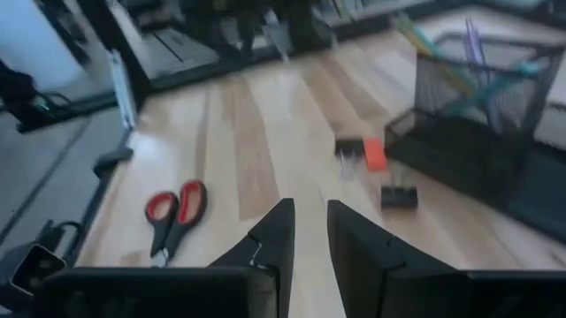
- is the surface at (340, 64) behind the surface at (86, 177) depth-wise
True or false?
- true
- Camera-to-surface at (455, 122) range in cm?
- roughly 29.4 centimetres
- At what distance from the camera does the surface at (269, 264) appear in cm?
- roughly 5.9 centimetres
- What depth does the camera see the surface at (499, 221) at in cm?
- roughly 23.8 centimetres
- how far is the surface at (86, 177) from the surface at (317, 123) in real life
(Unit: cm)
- roughly 35.8 centimetres
